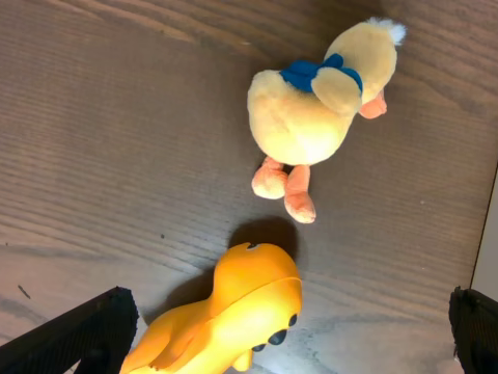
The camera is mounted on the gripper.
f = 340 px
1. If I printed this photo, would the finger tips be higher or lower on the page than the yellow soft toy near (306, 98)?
lower
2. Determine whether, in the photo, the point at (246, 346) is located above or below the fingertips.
below
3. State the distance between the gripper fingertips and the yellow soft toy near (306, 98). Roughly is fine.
approx. 143 millimetres
